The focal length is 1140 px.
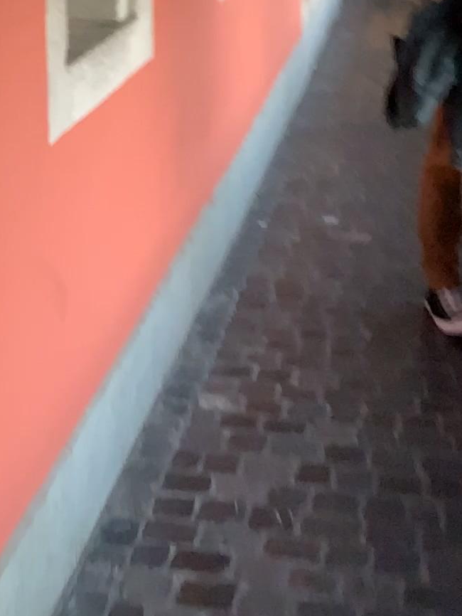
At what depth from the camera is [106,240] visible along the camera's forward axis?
100 inches

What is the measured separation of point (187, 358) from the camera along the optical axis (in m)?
3.19

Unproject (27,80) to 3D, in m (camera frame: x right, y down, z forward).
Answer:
(-0.35, -0.39, 1.91)

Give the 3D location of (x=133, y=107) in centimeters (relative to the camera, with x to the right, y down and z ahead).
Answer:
(-23, -49, 274)

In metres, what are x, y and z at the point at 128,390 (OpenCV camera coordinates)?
(-0.25, 0.20, 2.81)

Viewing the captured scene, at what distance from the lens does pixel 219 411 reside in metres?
2.91

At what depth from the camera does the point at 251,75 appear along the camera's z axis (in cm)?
454

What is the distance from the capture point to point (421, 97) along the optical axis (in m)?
2.82

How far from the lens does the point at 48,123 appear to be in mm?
2081

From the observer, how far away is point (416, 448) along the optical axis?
275 centimetres

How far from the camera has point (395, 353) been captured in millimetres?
3237

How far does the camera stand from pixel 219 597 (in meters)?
2.23
